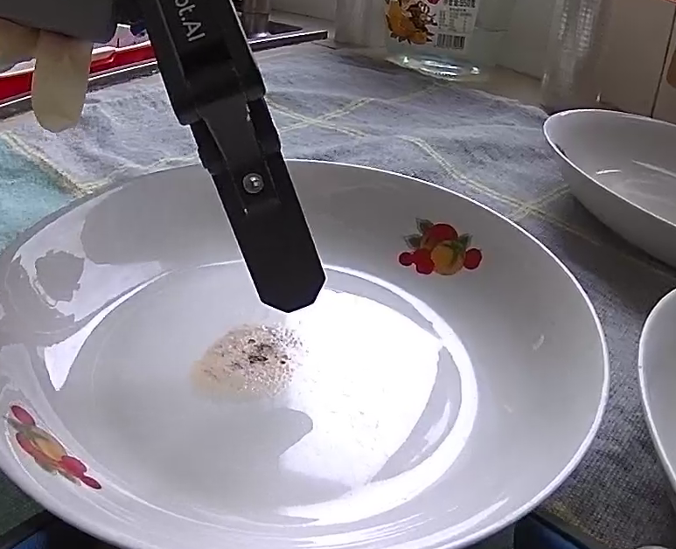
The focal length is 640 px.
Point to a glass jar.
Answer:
(452,3)

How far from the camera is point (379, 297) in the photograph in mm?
227

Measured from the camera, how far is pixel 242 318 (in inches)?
8.28

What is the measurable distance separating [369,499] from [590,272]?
0.171m

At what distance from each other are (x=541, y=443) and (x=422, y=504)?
3.1 cm

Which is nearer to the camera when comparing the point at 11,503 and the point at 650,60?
the point at 11,503

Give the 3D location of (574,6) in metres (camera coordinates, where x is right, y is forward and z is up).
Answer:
(0.177, 0.440, 0.206)

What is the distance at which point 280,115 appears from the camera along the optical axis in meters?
0.394

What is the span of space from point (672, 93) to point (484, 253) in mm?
375

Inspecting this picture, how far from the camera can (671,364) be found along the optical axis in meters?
0.182

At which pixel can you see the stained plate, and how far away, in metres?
[286, 362], 0.195 metres

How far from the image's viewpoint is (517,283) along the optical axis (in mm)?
210

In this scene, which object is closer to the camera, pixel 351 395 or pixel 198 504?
pixel 198 504

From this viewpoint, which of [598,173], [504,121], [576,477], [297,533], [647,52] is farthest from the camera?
[647,52]

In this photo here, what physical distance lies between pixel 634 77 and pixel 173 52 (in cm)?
48.8

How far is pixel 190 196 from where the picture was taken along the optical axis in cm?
23.5

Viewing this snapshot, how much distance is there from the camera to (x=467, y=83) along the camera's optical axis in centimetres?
51.9

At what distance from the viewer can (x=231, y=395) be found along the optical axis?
7.12 inches

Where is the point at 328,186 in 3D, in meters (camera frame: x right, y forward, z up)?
(-0.004, 0.252, 0.034)
